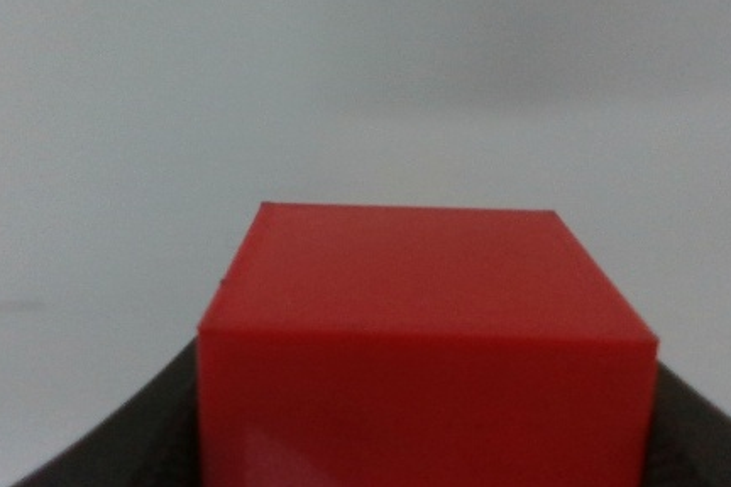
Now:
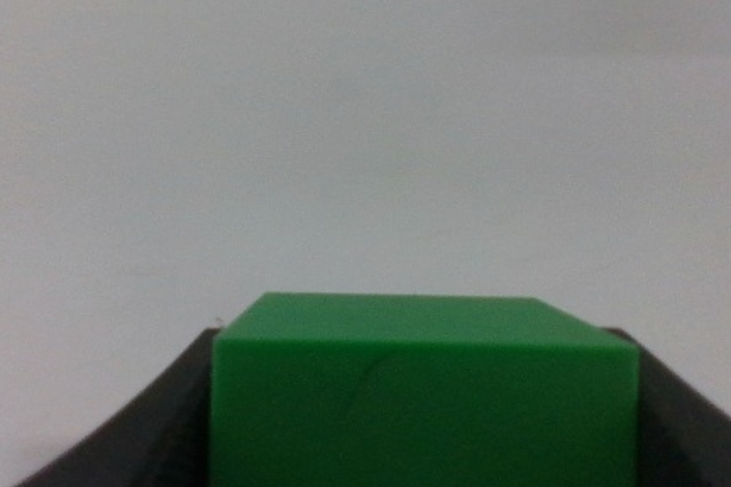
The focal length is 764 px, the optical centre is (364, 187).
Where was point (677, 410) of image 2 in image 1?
on the gripper
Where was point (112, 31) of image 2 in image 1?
out of view
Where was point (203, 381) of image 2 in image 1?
on the gripper
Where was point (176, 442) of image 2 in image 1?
on the gripper
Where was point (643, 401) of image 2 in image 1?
on the gripper
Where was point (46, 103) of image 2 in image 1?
out of view
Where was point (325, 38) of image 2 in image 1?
out of view
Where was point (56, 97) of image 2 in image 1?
out of view
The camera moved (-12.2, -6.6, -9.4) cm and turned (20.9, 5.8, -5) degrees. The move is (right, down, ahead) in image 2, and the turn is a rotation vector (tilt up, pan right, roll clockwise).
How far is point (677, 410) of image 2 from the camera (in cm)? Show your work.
Match in image 1: it moves with the camera, so can't triangulate
Estimated depth ≈ 9.1 cm
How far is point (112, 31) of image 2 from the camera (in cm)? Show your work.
Match in image 1: out of view, so can't triangulate
Estimated depth ≈ 29.6 cm
